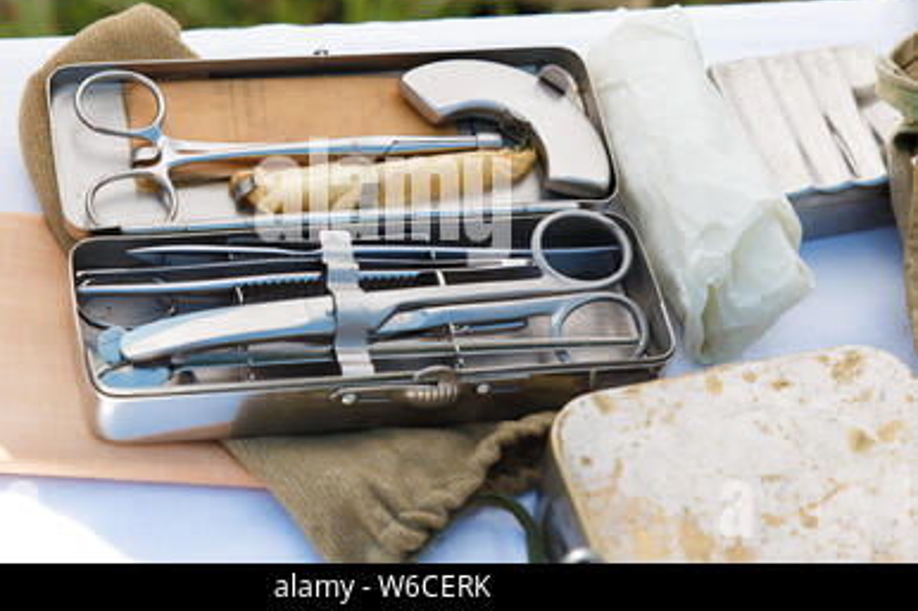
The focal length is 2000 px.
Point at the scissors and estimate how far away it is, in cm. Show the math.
Position in the image: (400, 305)
Edges: (110, 348), (629, 267)
Span in the image = √((629 - 110)² + (348 - 267)²) = 525 px
True span ≈ 16.0 cm
Depth = focal length × true span / span in the image = 2000 × 16.0 / 525 = 61.0 cm
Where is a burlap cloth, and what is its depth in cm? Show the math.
Position in the image: (319, 467)
Edges: (53, 58), (438, 528)
Span in the image = √((438 - 53)² + (528 - 58)²) = 608 px
True span ≈ 18.5 cm
Depth = focal length × true span / span in the image = 2000 × 18.5 / 608 = 60.9 cm
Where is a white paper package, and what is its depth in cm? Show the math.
Position in the image: (698, 189)
Edges: (631, 17), (755, 336)
Span in the image = √((755 - 631)² + (336 - 17)²) = 342 px
True span ≈ 11.1 cm
Depth = focal length × true span / span in the image = 2000 × 11.1 / 342 = 64.9 cm
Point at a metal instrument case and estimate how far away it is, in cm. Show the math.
Position in the image: (234, 224)
Edges: (67, 224), (671, 334)
Span in the image = √((671 - 67)² + (334 - 224)²) = 614 px
True span ≈ 18.7 cm
Depth = focal length × true span / span in the image = 2000 × 18.7 / 614 = 60.9 cm
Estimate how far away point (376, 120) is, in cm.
68.9
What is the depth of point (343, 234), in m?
0.62
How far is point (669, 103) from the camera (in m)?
0.66
